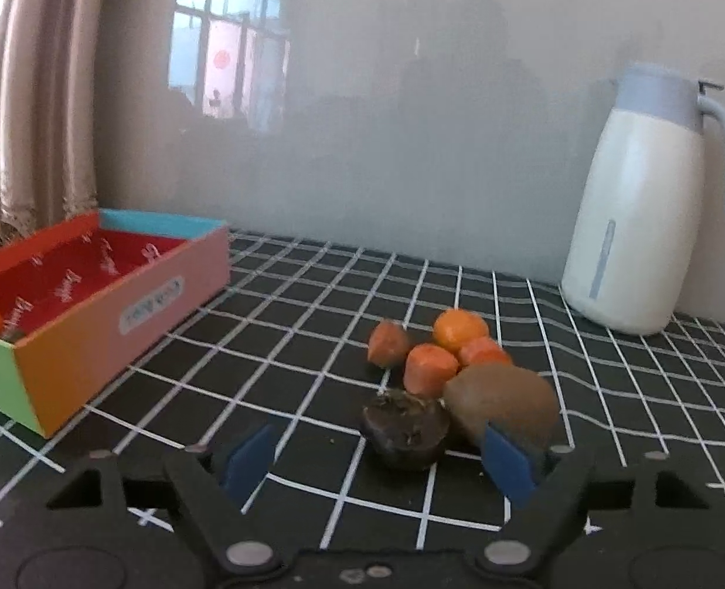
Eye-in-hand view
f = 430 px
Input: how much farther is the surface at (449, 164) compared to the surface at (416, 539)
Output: about 0.31 m
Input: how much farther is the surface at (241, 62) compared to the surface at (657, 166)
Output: about 0.19 m
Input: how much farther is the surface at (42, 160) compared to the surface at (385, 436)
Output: about 0.34 m
